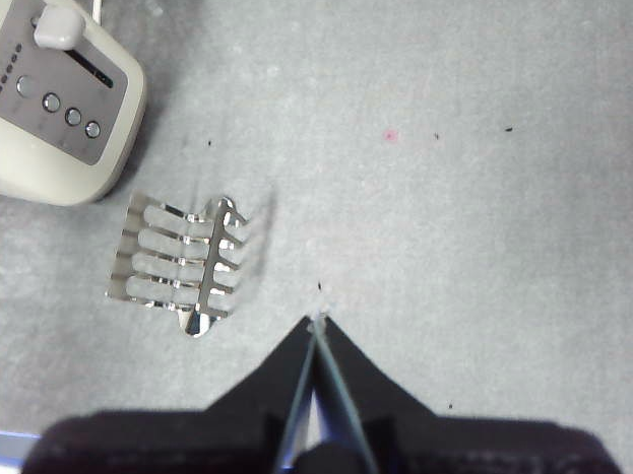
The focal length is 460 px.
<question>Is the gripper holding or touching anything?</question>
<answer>No, the gripper isn't holding any object.</answer>
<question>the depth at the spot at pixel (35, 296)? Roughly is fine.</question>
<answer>About 41 cm.</answer>
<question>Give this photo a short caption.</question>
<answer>Shiny metal rack on a grey surface</answer>
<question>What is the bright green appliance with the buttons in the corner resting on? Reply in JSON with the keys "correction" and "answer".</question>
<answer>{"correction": "The appliance with the buttons is cream or beige, not bright green.", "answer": "a grey surface"}</answer>
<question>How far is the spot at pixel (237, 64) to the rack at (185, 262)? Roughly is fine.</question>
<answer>About 19 cm.</answer>
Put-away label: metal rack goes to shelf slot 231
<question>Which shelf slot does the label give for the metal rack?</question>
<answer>Slot 231</answer>
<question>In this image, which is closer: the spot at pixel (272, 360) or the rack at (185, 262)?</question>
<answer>The spot at pixel (272, 360).</answer>
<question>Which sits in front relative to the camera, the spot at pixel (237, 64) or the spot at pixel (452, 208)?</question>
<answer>The spot at pixel (452, 208).</answer>
